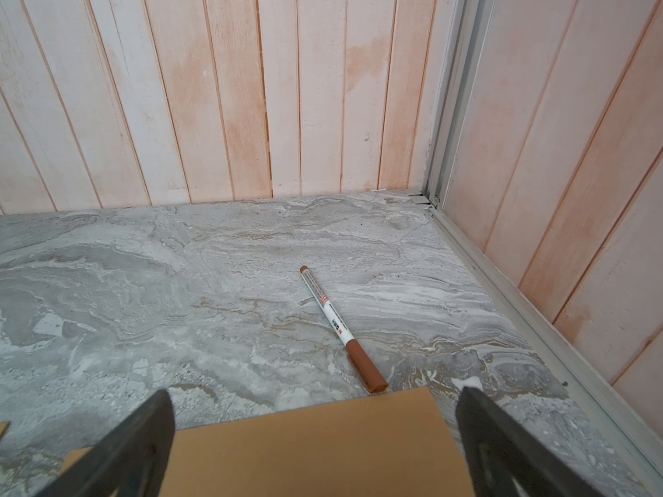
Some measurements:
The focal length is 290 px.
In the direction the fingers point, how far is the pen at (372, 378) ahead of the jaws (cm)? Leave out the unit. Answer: 8.8
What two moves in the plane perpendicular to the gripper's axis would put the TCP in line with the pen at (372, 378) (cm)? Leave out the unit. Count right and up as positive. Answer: 3.8, -9.4
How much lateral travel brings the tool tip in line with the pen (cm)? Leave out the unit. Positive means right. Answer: 3.8
